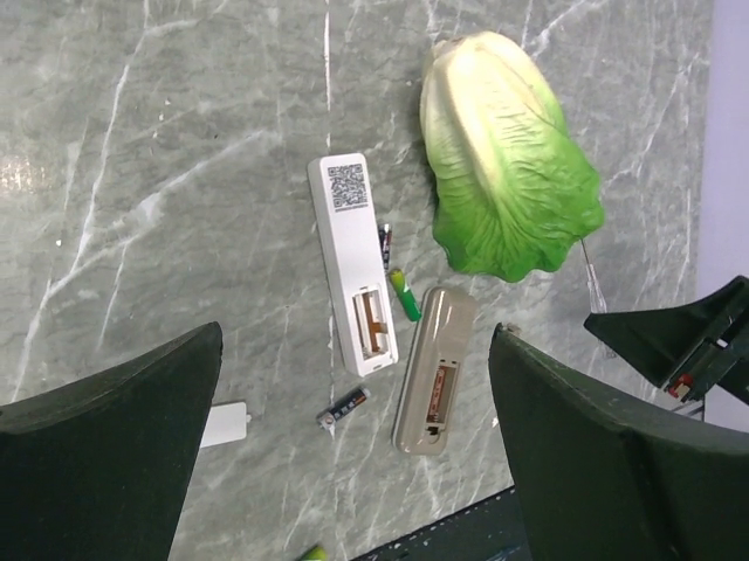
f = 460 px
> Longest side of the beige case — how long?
13 cm
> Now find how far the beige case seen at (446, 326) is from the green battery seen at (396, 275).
6 cm
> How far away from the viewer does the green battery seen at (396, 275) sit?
34 cm
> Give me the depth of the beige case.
35 cm
